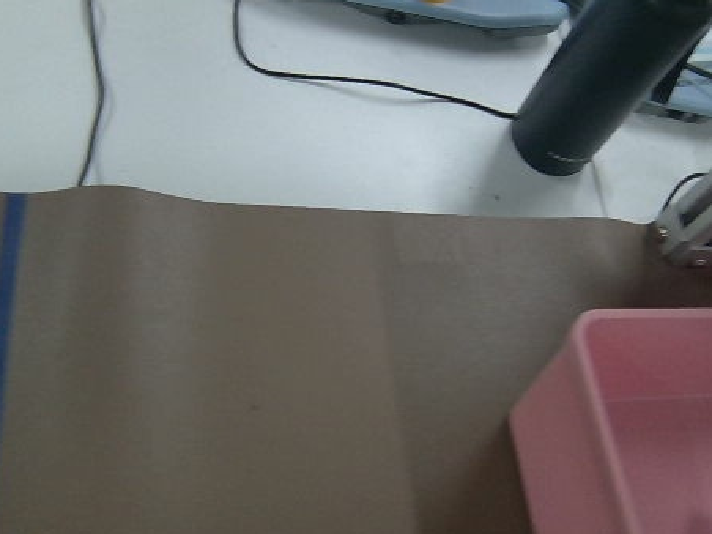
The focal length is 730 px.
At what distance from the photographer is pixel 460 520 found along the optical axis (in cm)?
34.8

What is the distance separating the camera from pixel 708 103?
24.54 inches

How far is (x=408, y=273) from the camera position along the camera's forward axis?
0.408m

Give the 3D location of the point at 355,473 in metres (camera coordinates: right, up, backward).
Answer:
(0.000, -0.100, -0.351)

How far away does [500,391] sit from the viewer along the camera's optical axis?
0.384 meters

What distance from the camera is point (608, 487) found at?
0.273m

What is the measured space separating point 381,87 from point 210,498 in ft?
1.263

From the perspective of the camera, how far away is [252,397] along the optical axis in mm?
360

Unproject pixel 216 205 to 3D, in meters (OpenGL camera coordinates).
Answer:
(-0.077, 0.034, -0.408)

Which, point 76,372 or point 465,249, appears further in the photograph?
point 465,249

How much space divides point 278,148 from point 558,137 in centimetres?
21.4

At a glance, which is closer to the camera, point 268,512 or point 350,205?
point 268,512

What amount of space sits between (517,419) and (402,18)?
1.330 feet

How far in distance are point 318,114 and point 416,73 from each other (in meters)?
0.099

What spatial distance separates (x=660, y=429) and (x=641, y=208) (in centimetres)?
25.6

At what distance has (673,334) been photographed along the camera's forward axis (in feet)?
1.051

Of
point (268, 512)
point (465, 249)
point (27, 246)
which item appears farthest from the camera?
point (465, 249)

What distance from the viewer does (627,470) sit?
0.376 metres

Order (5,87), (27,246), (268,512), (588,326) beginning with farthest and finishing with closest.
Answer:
(5,87)
(27,246)
(268,512)
(588,326)

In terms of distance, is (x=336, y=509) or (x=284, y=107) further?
(x=284, y=107)

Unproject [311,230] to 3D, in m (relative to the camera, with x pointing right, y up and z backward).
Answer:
(-0.025, 0.020, -0.410)

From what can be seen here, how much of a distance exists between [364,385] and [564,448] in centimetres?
10.8

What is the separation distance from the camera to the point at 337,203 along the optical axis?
1.803 ft
